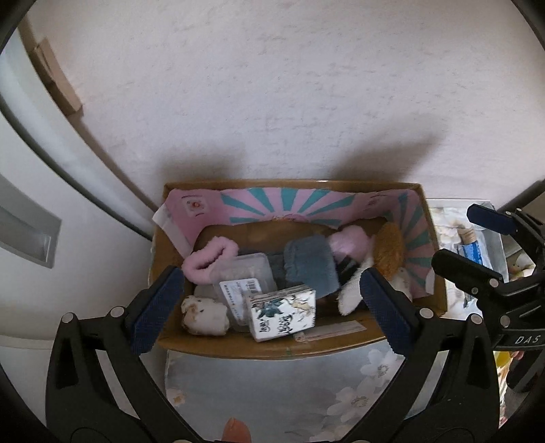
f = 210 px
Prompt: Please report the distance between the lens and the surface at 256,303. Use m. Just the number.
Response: 0.188

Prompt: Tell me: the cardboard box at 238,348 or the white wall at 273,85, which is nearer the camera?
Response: white wall

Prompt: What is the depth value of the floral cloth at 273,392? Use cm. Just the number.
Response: 22.7

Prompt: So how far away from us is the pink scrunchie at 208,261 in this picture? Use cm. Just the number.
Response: 25.7

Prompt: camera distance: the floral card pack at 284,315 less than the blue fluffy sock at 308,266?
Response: yes

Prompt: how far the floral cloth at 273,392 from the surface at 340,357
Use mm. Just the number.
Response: 111

